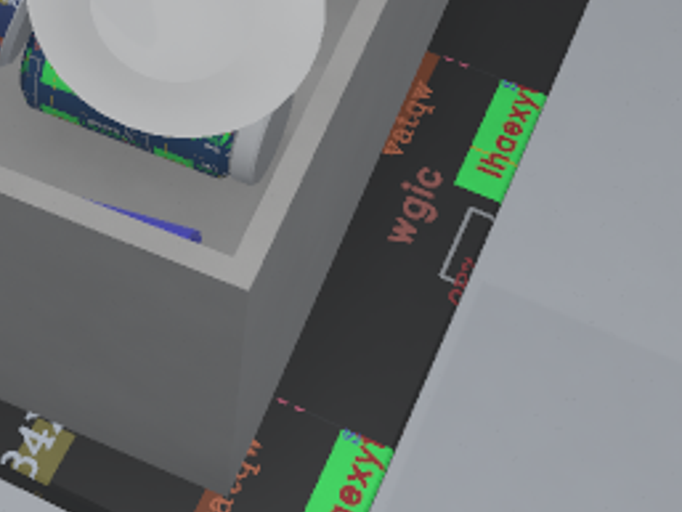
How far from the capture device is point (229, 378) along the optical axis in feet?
2.015

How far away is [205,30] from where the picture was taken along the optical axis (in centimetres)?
75.0

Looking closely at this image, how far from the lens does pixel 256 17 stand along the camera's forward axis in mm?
760

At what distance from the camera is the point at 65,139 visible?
82.4cm
